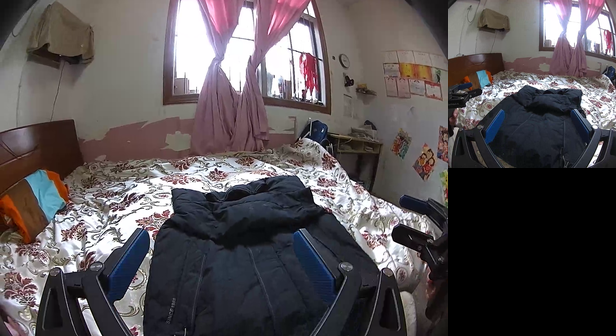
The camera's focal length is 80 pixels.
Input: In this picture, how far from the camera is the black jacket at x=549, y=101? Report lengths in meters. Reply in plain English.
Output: The black jacket at x=549, y=101 sits about 0.46 meters away.
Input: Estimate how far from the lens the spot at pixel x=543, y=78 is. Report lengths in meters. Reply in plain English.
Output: It's about 1.22 meters away.
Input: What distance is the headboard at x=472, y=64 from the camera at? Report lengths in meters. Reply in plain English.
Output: Around 0.99 meters.
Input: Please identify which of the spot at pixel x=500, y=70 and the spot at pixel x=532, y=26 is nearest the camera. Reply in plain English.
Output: The spot at pixel x=532, y=26, it seems.
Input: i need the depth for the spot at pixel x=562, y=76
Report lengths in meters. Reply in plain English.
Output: Depth: 1.30 meters.
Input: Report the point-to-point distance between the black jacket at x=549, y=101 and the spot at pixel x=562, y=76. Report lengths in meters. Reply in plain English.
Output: Best guess: 0.98 meters.
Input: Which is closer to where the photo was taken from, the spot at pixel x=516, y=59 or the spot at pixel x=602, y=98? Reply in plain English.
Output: It's the spot at pixel x=602, y=98.
